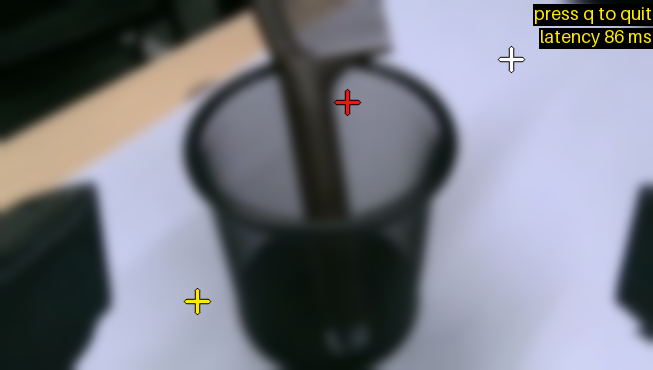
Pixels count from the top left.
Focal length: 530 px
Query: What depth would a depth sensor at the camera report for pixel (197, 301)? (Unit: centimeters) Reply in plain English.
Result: 24.6cm or so.
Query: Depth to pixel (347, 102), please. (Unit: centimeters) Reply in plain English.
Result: Looks like 21.5cm.
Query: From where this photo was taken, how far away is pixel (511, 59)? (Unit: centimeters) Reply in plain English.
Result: Depth: 38.6cm.
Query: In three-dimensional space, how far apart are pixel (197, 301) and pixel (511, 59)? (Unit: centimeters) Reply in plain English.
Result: Roughly 28.2cm in a straight line.
